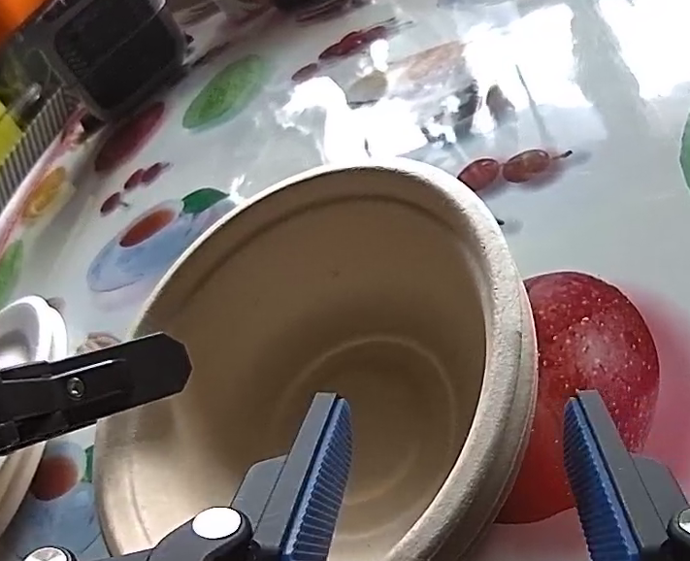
Need to know the nearer one: the surface at (61, 396) or the surface at (39, 15). Answer in a sentence.
Between the surface at (61, 396) and the surface at (39, 15), the one more in the foreground is the surface at (61, 396).
In this image, which is closer: the surface at (341, 393) or the surface at (569, 526)? Answer in a sentence.
Comparing the surface at (341, 393) with the surface at (569, 526), the nearer to the camera is the surface at (569, 526).
What distance is the surface at (359, 119) from the camera at? Use cm. Answer in a sentence.
The camera depth at the surface at (359, 119) is 31.2 cm.
Let me know the depth of the surface at (372, 230). Use cm. Answer in a sentence.
The estimated depth of the surface at (372, 230) from the camera is 17.6 cm.
How far is the surface at (359, 119) from the surface at (569, 526)? Use cm. Answer in a sentence.
As the crow flies, the surface at (359, 119) to the surface at (569, 526) is 23.5 cm.
Depth estimate for the surface at (404, 438), please. Use cm. Answer in a sentence.
Measured from the camera, the surface at (404, 438) is 16.7 cm away.
Now find how far the surface at (404, 438) is from the surface at (372, 230). Use cm. Answer in a sentence.
A straight line from the surface at (372, 230) to the surface at (404, 438) would be 6.1 cm long.
